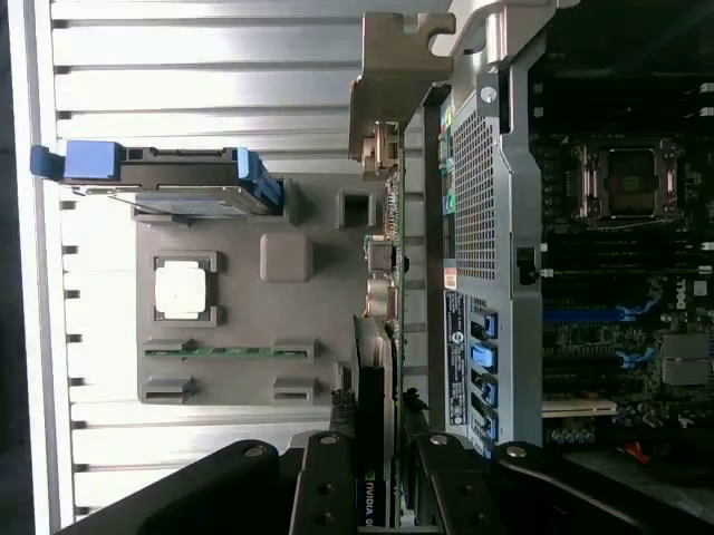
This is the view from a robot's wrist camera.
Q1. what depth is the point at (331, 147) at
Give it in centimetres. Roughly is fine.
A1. 40 cm

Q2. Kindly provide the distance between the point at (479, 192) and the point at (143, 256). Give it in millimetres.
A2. 290 mm

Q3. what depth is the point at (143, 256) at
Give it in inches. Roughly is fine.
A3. 15 in

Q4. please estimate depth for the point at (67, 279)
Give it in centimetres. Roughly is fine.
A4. 40 cm

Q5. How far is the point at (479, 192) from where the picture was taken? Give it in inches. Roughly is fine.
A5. 11 in

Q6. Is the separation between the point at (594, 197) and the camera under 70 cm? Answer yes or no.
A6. yes

